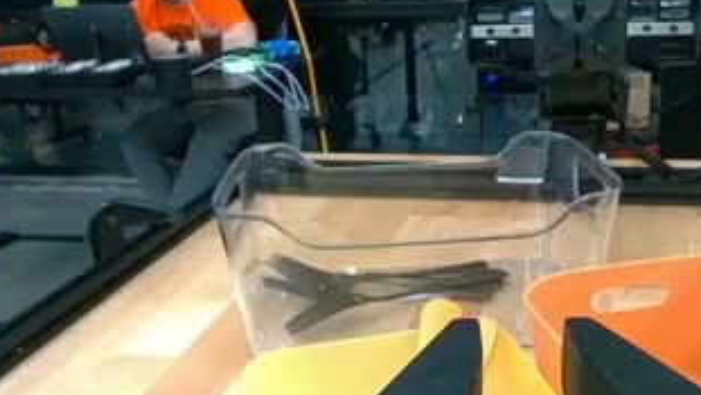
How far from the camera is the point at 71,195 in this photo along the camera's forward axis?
3867mm

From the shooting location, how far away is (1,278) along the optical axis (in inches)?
114.96

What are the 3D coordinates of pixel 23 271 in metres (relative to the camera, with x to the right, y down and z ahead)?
(-1.227, 0.287, 2.956)

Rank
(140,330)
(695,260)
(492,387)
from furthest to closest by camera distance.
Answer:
1. (140,330)
2. (695,260)
3. (492,387)

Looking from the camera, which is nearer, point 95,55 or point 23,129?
point 95,55

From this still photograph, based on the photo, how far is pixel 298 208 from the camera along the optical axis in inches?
30.51

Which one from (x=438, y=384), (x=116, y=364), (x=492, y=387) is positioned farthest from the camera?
(x=116, y=364)

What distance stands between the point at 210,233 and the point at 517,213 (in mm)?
296

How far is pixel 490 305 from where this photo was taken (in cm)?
52.0

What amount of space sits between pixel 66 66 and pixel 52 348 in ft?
6.360

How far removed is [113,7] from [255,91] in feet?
1.735

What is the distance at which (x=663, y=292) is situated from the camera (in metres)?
0.415

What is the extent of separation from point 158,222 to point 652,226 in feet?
1.489

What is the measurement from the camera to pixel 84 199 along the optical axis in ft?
12.398

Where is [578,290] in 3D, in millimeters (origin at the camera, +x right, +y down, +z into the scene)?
(123, 50, 381)

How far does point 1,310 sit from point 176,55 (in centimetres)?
111.5

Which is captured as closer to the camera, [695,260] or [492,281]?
[695,260]

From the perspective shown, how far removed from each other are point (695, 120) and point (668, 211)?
1.556 feet

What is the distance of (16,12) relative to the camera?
2535 mm

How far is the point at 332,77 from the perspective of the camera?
3.580 meters

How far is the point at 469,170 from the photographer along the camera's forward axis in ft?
2.555

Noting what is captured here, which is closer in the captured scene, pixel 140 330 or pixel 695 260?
pixel 695 260

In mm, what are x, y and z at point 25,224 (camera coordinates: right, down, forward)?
(-1442, 126, 3506)
